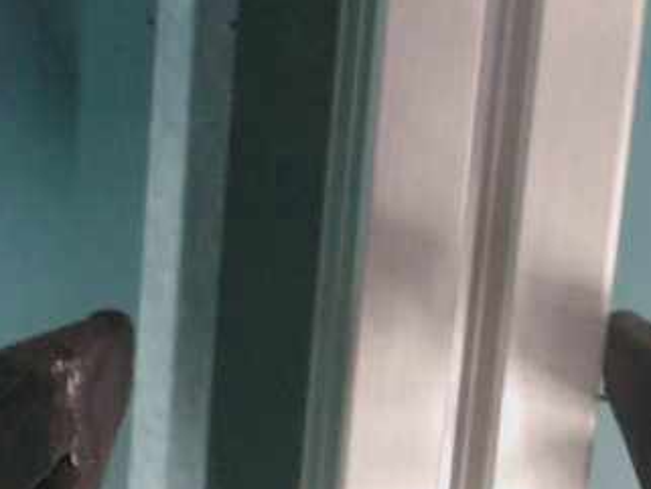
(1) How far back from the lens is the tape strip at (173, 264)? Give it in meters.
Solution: 0.194 meters
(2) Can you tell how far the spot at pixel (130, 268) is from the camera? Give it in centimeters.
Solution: 19.4 centimeters
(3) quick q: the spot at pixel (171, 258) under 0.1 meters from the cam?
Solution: no
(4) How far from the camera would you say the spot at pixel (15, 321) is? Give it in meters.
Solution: 0.193 meters
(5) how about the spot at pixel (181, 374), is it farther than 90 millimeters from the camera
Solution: yes
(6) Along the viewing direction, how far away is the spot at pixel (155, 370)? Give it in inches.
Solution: 7.6 inches
